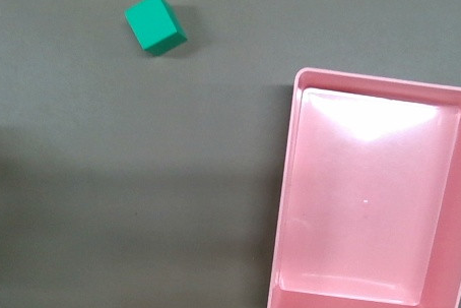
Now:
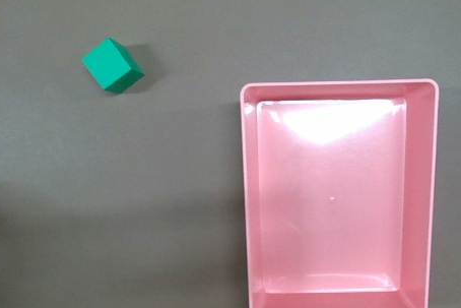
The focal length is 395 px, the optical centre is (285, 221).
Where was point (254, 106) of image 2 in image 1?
[302, 92]
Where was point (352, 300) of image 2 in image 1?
out of view
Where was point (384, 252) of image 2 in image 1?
[410, 264]
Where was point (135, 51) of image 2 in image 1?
[182, 12]
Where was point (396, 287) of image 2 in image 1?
[416, 302]
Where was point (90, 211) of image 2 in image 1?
[108, 178]
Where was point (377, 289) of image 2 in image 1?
[397, 301]
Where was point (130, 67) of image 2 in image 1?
[176, 29]
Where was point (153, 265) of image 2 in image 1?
[167, 244]
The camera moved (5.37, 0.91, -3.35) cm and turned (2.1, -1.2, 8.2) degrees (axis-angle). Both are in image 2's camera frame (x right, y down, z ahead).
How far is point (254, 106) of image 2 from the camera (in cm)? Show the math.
Match in image 1: (302, 92)
Lens distortion: small
Corrected for the turn = (302, 92) rotated by (-2.1, 1.2, -8.2) degrees = (293, 106)
Shift in x = 293 - 254 = 39 px
Pixels from centre = 293 - 285 = 8 px
Depth = (focal length * move right - pixels from centre * move ahead) / shift = (395 * 5.37 - 8 * (-3.35)) / 39 = (2121.15 - (-26.8)) / 39 = 2147.95 / 39 = 55.1 cm
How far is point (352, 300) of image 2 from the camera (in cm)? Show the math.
Match in image 1: out of view, so can't triangulate
Estimated depth ≈ 60.2 cm
